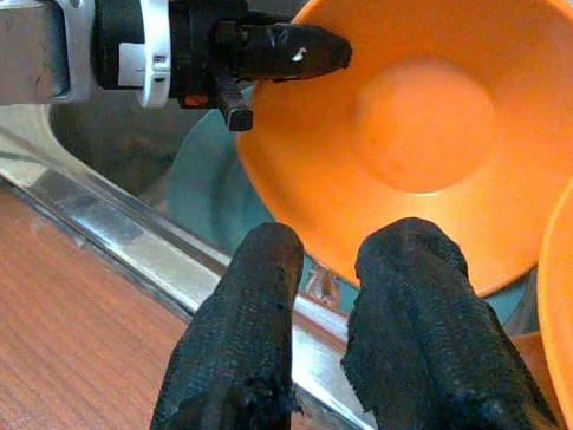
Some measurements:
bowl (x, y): <435, 116>
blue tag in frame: nope
